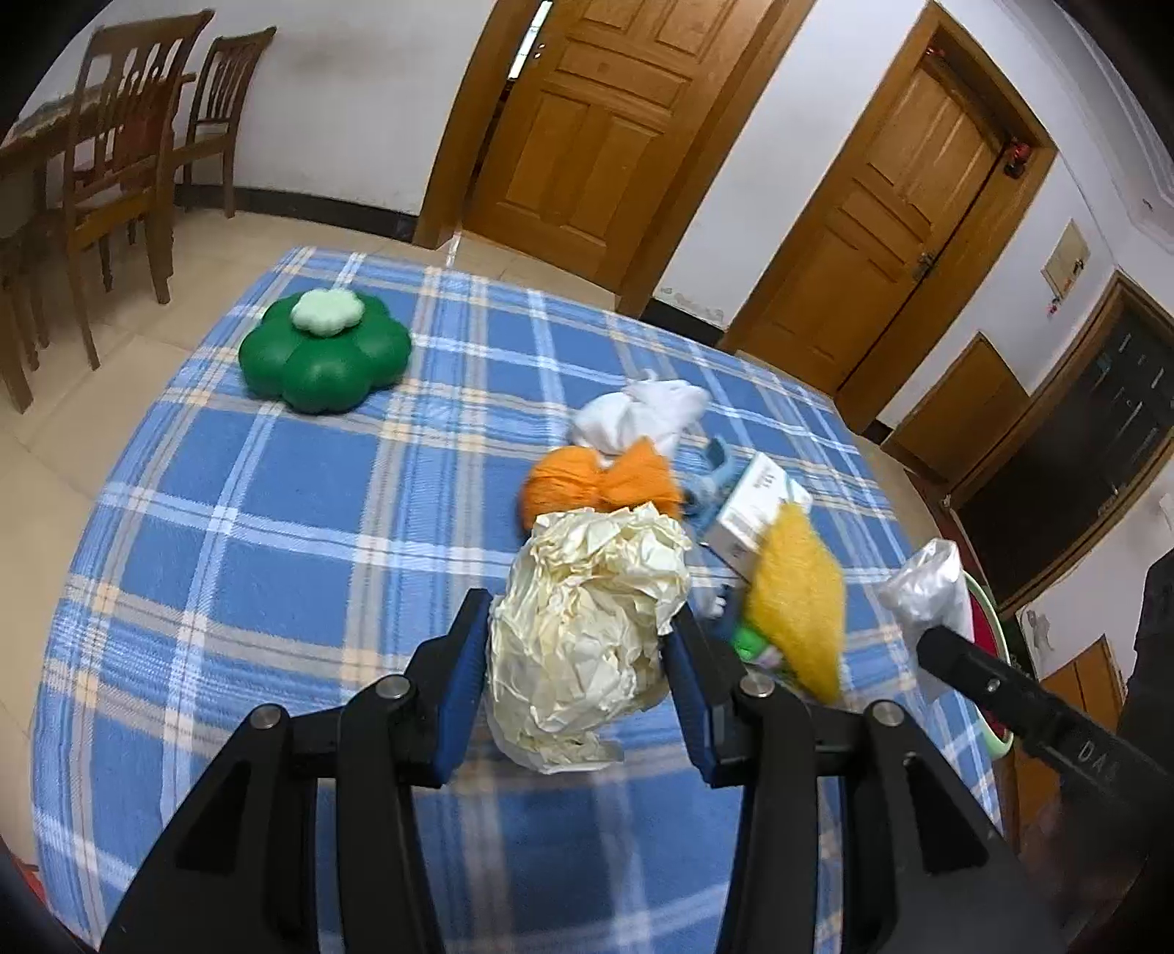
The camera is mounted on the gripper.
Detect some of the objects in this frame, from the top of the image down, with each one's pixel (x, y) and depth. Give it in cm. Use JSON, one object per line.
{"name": "green flower-shaped object", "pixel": [312, 373], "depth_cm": 17.7}
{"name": "white cloth", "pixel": [610, 424], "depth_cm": 22.4}
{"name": "orange yarn bundle", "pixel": [572, 477], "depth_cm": 19.3}
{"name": "white box", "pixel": [736, 534], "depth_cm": 21.9}
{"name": "clear plastic bag", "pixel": [930, 590], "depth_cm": 12.7}
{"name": "yellow sponge", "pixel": [795, 599], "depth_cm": 18.1}
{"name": "green plastic object", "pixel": [749, 645], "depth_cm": 18.1}
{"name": "white cloth", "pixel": [573, 649], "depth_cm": 8.9}

